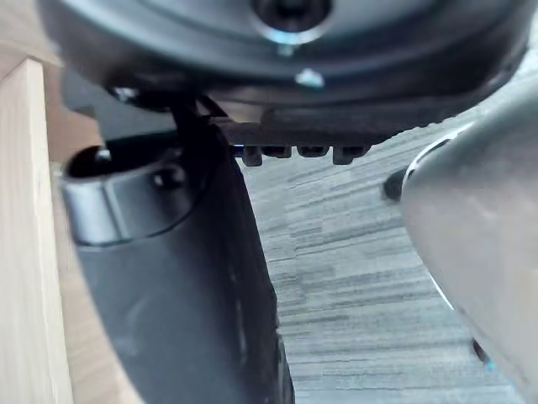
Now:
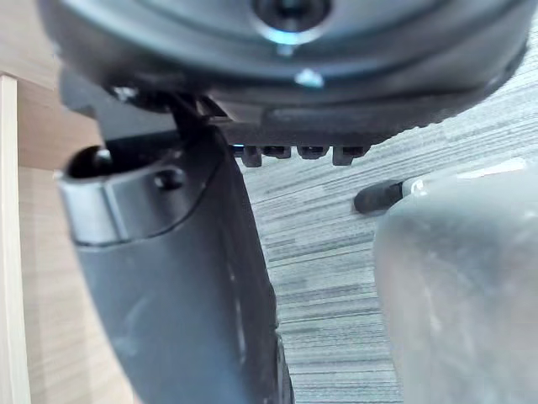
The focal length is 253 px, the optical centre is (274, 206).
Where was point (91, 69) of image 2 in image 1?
on the gripper
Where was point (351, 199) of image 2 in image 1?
[381, 184]
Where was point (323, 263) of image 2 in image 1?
[351, 251]
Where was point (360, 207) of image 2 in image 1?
[391, 192]
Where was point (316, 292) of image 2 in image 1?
[345, 280]
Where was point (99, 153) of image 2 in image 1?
on the gripper
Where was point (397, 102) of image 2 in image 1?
on the gripper
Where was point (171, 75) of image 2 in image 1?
on the gripper
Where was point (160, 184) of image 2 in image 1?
on the gripper
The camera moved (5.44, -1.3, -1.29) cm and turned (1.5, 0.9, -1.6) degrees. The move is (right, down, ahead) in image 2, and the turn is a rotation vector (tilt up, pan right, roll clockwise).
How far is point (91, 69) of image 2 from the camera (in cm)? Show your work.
In image 1: it moves with the camera, so can't triangulate
Depth ≈ 4.7 cm
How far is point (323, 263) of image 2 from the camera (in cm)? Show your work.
In image 1: (351, 251)
Lens distortion: small
With the camera's turn undone = (351, 251) rotated by (-1.5, -0.9, 1.6) degrees = (346, 260)
Parallax in x = 346 − 323 = 23 px
Pixels from centre = 346 − 274 = 72 px
Depth = (focal length × move right − pixels from centre × move ahead) / parallax = (253 × 5.44 − 72 × (-1.29)) / 23 = (1376.32 − (-92.88)) / 23 = 1469.2 / 23 = 63.9 cm
